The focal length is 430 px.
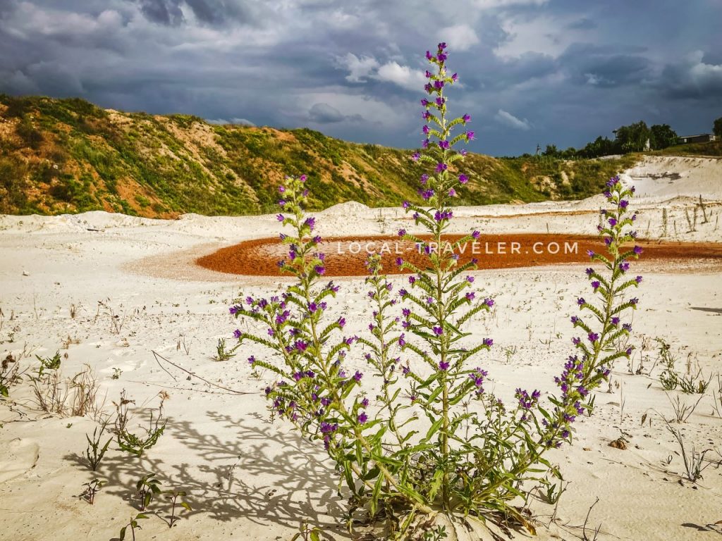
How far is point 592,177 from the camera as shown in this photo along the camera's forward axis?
213ft

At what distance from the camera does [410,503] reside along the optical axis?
2721 millimetres

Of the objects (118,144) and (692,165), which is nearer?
(118,144)

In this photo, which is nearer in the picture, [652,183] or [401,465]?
[401,465]

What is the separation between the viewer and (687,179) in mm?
53750

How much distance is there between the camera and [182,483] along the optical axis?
3.18m

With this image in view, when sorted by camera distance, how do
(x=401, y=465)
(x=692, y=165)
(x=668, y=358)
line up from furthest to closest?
(x=692, y=165)
(x=668, y=358)
(x=401, y=465)

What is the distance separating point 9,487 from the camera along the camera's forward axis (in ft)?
9.69

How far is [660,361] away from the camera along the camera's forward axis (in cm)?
586

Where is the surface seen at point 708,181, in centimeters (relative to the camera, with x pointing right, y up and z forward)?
(4071, 1046, 5078)

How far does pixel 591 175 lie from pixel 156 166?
2352 inches

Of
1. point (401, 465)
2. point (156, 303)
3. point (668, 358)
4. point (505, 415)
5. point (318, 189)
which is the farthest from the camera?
point (318, 189)

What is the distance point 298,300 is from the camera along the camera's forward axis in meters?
2.64

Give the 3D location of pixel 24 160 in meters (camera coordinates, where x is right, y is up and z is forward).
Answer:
(-21.45, 6.98, 27.59)

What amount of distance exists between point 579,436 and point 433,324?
2.31 metres

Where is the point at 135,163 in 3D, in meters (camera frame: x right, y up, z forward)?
(-17.99, 8.53, 34.59)

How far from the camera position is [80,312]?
906 centimetres

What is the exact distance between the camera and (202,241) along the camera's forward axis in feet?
75.8

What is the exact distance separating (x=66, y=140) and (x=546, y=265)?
33.1 metres

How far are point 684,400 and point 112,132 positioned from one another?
42.1 metres

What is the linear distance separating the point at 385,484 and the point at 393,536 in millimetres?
518

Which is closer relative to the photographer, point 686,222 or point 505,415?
point 505,415

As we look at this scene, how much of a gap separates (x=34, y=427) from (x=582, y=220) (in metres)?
29.7
